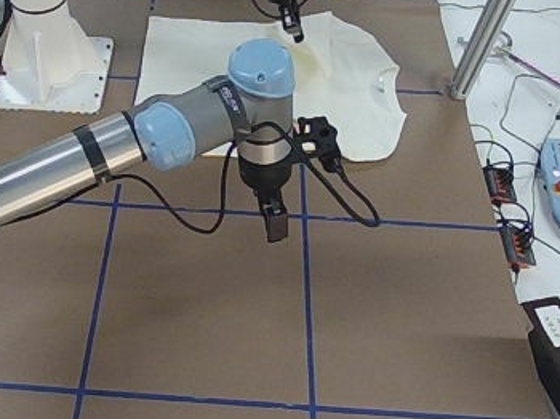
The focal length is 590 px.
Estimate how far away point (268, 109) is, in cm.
68.1
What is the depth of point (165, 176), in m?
1.300
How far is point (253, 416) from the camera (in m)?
0.997
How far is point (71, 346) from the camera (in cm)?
106.7
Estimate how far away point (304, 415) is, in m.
1.001
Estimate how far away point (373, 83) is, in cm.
146.9
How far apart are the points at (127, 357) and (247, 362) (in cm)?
21.5
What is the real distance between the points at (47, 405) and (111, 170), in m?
0.464
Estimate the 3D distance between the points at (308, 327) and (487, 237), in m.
0.435
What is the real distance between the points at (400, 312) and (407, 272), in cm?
9.3
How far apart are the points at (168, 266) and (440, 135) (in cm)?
71.8
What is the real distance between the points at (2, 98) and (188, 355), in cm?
78.8
